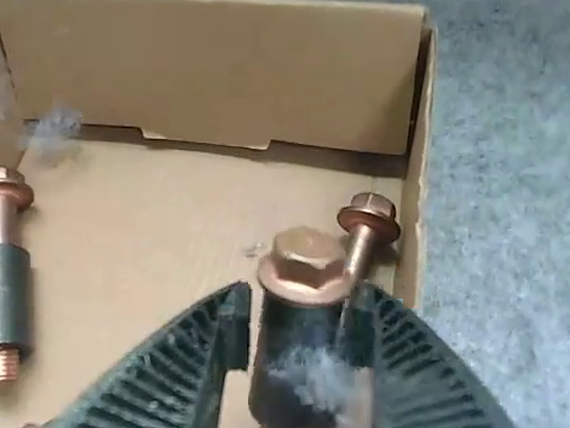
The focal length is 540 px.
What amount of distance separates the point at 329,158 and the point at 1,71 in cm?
12.3

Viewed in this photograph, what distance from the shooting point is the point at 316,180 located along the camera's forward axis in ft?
0.641

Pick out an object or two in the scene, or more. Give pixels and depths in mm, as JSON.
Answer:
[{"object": "dark sleeve", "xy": [293, 375], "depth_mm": 110}, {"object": "upright bolt", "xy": [307, 262], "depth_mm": 106}]

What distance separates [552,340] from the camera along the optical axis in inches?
6.38

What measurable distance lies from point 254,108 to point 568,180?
0.368ft

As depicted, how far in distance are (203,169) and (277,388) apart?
0.108 m

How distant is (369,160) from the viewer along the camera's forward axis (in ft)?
0.647

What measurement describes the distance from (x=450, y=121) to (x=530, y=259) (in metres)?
0.060

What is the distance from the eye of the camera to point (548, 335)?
163 mm

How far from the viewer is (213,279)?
18.1 centimetres

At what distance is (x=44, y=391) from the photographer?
0.554ft

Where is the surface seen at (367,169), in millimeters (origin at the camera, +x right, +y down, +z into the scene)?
(30, -16, 196)

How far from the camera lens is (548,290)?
0.170m

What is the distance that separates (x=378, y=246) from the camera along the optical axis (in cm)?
17.3

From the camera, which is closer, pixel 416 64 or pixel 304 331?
pixel 304 331

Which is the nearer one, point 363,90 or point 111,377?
point 111,377

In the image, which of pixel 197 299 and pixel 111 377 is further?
pixel 197 299

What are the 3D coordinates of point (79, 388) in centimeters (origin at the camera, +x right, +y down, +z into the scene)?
(-6.1, 5.2, 16.8)
